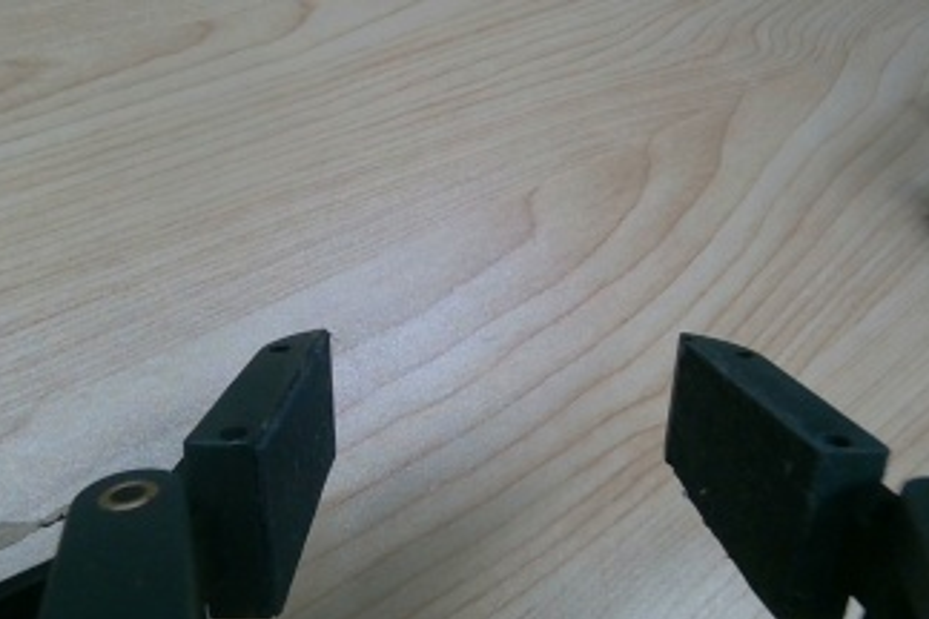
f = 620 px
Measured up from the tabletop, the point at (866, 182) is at 0mm.
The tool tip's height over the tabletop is 28mm.
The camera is 125mm above the tabletop.
